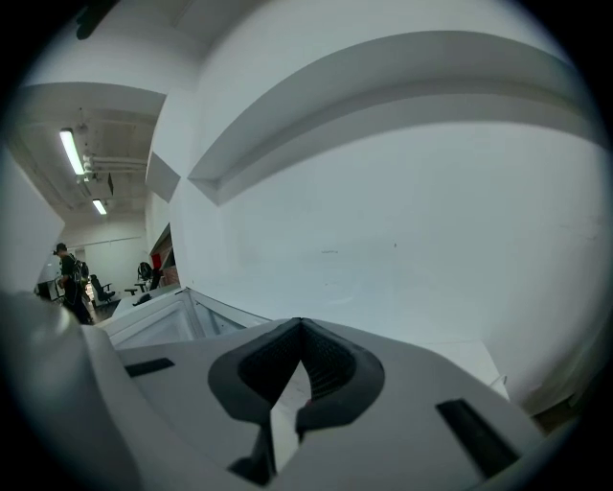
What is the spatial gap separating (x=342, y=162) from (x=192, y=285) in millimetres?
777

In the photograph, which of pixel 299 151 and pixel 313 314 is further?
pixel 313 314

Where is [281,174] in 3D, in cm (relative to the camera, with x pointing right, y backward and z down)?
(-8.5, -46.2, -24.4)

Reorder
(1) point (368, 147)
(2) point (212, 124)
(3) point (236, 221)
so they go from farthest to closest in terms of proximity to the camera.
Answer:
(3) point (236, 221)
(2) point (212, 124)
(1) point (368, 147)

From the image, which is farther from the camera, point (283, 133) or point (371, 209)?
point (283, 133)

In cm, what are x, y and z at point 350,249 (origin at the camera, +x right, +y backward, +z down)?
(11.9, -37.9, 1.2)

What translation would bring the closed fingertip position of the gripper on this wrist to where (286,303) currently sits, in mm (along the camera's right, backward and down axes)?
(-64, -414, 166)

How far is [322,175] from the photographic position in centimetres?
39.2

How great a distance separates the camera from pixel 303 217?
441 mm

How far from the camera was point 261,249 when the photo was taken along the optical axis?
0.55 m

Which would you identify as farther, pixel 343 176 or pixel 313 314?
pixel 313 314

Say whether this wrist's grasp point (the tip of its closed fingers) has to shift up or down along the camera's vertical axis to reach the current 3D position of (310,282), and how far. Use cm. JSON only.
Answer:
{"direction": "down", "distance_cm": 6.6}

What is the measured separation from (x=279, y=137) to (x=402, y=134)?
397mm

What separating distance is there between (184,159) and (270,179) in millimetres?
505

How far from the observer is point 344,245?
1.267 ft

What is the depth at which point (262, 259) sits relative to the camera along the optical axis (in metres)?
0.56

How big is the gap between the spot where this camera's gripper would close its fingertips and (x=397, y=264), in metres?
0.32

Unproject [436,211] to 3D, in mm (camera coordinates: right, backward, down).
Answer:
(298, -260, -78)

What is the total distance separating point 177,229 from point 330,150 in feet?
2.67

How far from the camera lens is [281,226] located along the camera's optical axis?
489mm

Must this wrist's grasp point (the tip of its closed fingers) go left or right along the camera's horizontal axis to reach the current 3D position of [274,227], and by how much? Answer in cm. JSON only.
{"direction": "left", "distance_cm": 10.5}

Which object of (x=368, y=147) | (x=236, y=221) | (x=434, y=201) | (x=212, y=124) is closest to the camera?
(x=434, y=201)

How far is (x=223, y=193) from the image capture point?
25.75 inches

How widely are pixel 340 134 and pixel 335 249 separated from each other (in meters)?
0.33

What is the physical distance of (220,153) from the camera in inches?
18.64

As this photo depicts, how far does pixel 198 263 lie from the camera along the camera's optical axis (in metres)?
0.59

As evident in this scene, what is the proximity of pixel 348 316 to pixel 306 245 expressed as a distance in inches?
9.90
